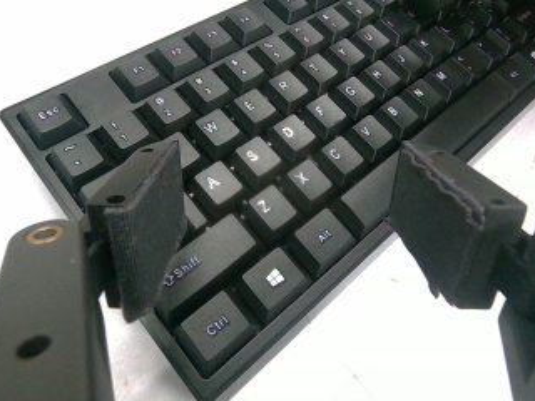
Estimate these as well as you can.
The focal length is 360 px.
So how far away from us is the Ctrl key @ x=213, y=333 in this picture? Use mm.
Approximately 110 mm

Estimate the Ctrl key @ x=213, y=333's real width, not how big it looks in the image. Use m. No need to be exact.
Approximately 0.02 m

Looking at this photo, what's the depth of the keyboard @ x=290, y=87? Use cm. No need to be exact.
Approximately 15 cm

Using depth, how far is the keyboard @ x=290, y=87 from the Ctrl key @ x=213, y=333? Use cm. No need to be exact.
Approximately 10 cm

